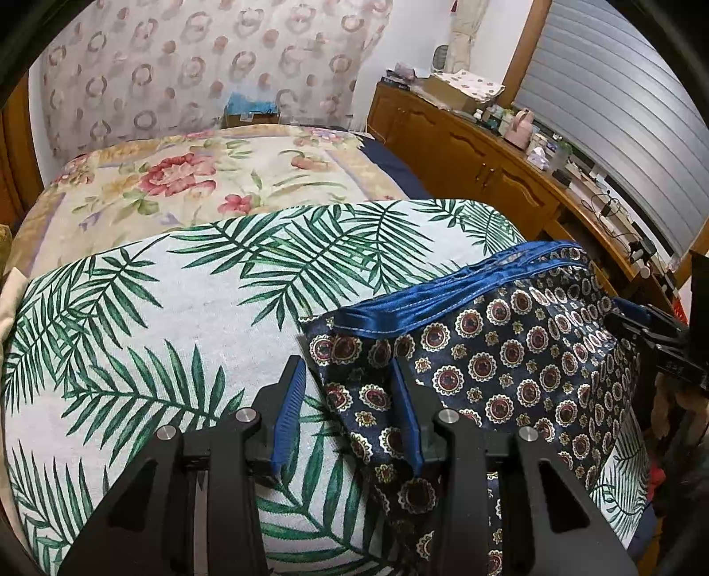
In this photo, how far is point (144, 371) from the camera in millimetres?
100

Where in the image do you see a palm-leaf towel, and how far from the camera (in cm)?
[177,318], 12.1 cm

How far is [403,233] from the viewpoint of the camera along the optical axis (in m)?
0.207

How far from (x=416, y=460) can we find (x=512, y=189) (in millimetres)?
1281

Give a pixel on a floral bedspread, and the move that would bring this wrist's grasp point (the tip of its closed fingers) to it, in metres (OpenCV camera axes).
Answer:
[198,177], offset (-0.425, -0.384, 0.512)

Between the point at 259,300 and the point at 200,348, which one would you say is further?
the point at 259,300

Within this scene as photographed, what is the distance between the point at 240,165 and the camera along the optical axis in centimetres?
72.2

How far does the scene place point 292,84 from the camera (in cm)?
126.9

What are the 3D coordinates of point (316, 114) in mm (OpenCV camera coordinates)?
(-204, -1209, 1490)

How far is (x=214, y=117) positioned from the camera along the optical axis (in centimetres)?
122.8

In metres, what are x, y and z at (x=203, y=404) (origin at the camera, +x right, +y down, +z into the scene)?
(-0.063, 0.046, 0.102)

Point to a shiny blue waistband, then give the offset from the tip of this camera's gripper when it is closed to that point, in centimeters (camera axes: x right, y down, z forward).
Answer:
(444, 296), offset (4.8, -3.6, 0.1)

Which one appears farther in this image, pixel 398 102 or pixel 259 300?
pixel 398 102

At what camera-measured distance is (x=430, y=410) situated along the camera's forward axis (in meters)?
0.080

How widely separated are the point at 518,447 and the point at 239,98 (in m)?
1.822

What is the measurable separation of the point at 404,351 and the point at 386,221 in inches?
4.83

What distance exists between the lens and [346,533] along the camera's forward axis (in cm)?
8.3

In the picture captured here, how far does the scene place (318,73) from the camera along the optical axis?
1.264 metres

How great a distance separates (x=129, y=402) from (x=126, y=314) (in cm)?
4.9

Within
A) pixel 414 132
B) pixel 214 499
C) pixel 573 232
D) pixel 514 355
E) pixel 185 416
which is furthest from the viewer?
pixel 414 132
